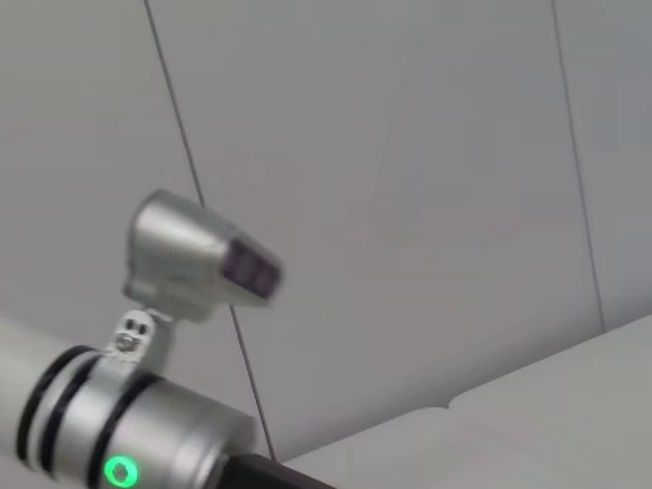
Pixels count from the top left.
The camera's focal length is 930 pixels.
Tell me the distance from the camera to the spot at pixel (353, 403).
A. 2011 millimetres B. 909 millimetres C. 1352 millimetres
B
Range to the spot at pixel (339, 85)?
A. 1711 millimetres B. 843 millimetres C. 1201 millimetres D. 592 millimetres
B
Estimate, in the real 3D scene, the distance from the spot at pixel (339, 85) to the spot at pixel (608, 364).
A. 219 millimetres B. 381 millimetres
B
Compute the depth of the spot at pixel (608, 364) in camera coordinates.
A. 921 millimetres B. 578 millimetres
A
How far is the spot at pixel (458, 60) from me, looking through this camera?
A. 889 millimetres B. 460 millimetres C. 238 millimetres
A
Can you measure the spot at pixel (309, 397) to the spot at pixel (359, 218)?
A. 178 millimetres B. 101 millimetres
A
